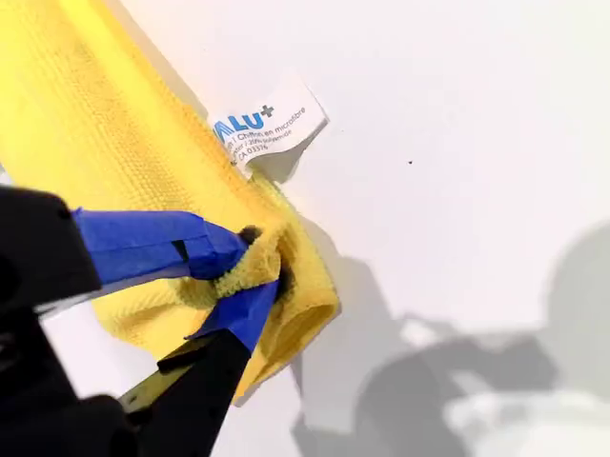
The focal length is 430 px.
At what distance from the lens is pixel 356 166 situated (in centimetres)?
14.5

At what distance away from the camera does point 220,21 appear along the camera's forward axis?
0.160 metres

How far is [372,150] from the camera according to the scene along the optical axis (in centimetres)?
14.1

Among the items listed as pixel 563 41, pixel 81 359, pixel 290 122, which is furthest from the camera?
pixel 81 359

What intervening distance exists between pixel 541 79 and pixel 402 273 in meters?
0.069

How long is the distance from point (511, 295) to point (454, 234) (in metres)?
0.024

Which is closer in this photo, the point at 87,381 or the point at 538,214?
the point at 538,214

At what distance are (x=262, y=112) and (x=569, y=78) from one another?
0.313ft

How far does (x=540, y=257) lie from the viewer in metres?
0.123

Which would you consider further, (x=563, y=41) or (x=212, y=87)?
(x=212, y=87)

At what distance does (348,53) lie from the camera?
0.455ft

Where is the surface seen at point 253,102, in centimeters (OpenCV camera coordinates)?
(-2.0, -4.7, 15.9)

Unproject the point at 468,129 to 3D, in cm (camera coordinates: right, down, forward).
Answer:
(4.7, -2.9, 12.6)

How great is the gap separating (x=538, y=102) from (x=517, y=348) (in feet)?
0.237

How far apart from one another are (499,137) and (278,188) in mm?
76

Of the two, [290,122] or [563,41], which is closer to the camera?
[563,41]

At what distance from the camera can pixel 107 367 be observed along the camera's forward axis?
24.1 centimetres

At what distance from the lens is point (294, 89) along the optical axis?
0.150 m

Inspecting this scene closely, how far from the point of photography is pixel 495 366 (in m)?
0.136

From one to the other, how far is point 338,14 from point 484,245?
0.280 ft

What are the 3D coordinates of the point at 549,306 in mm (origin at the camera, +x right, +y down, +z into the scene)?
(70, 22, 125)

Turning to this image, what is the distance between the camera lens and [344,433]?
0.545ft

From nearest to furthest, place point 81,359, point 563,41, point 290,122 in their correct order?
point 563,41, point 290,122, point 81,359
